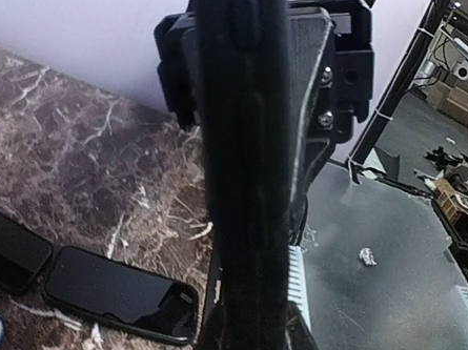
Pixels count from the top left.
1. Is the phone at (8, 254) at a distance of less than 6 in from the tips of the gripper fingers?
Nope.
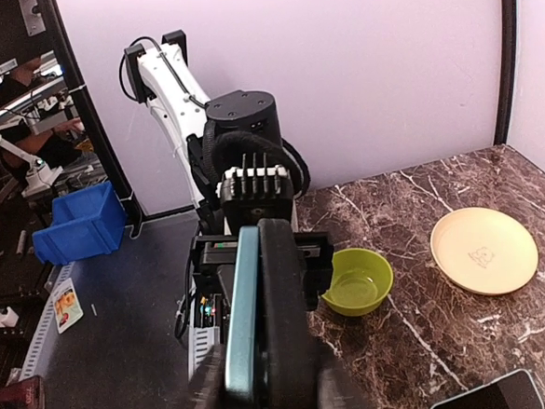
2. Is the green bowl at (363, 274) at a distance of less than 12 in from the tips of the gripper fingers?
Nope.
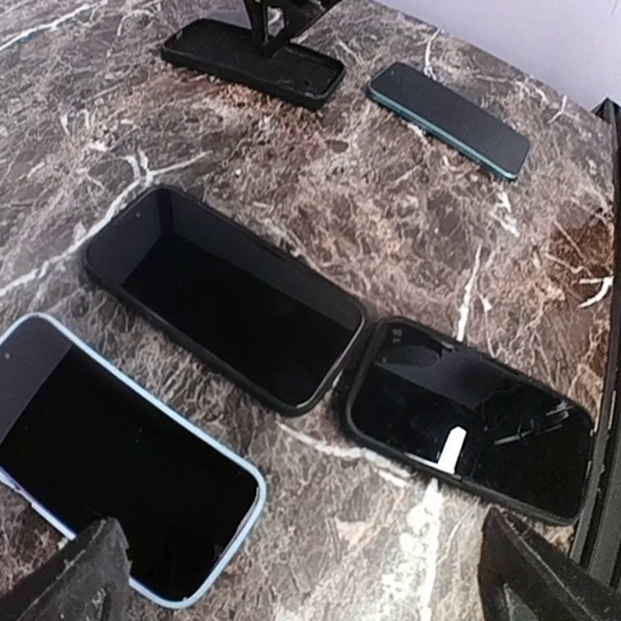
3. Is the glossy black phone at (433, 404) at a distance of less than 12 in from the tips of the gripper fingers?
Yep.
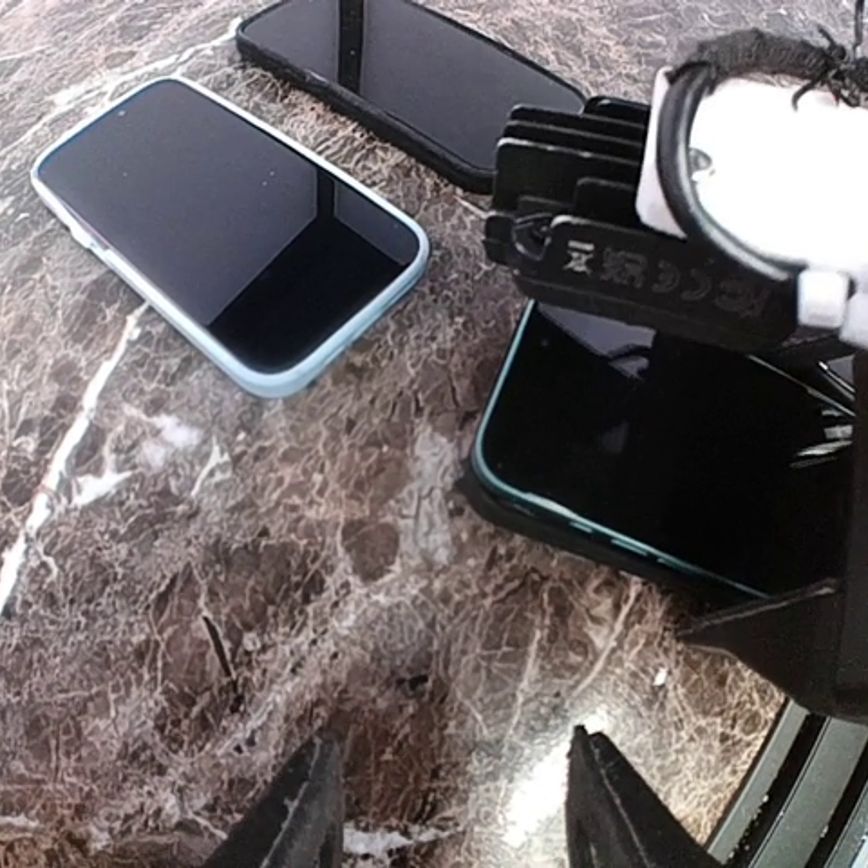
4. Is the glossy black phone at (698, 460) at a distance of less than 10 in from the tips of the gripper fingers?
Yep.
